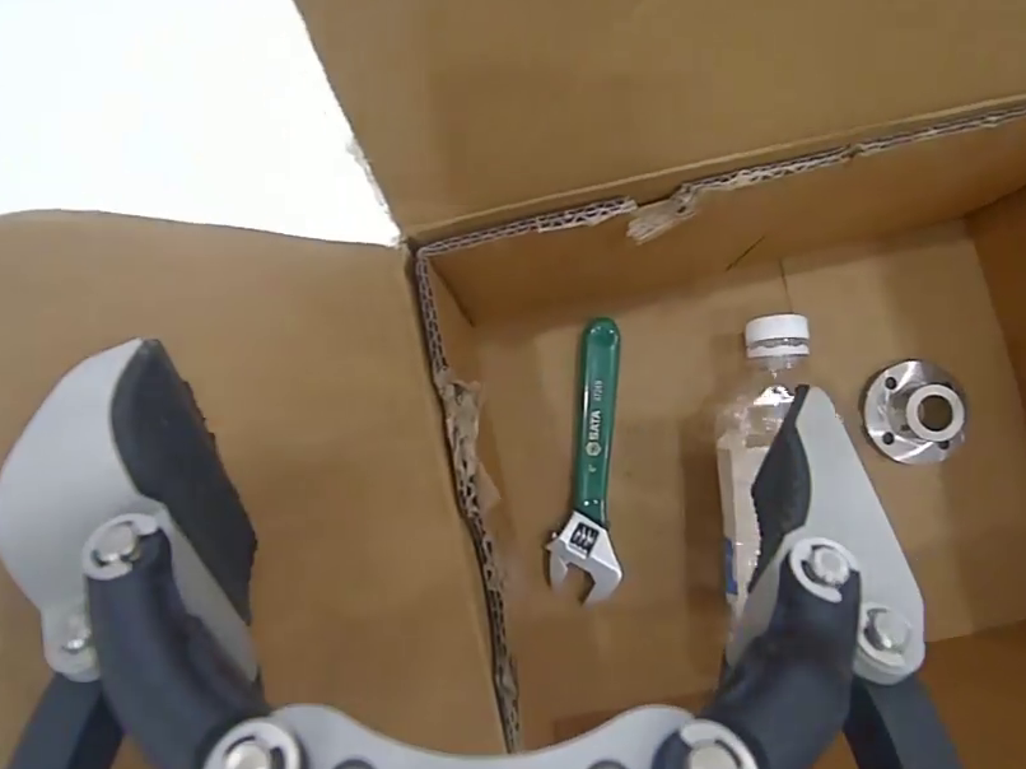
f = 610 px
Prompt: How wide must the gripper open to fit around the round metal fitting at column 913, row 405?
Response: around 5.3 centimeters

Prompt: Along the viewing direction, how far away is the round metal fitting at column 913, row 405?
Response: around 31.6 centimeters

